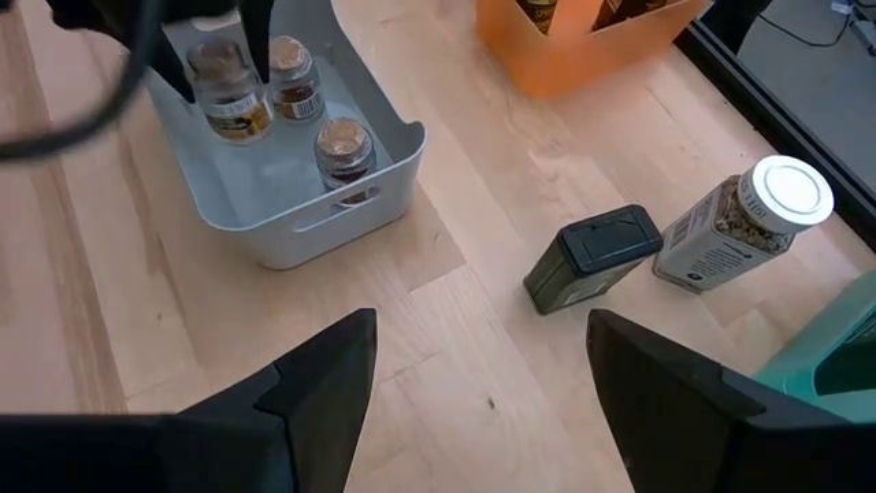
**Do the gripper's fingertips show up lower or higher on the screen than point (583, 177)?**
lower

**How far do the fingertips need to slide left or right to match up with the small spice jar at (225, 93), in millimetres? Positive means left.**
136

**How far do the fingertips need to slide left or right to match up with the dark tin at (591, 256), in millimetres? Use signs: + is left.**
-72

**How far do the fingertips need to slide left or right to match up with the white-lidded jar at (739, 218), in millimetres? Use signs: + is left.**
-161

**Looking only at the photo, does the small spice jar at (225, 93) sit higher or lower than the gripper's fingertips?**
higher

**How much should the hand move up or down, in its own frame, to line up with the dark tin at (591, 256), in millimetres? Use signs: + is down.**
33

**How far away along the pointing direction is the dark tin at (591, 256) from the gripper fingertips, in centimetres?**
12.9

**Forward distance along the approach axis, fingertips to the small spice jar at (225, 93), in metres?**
0.174

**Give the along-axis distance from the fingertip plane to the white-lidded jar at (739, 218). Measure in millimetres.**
147

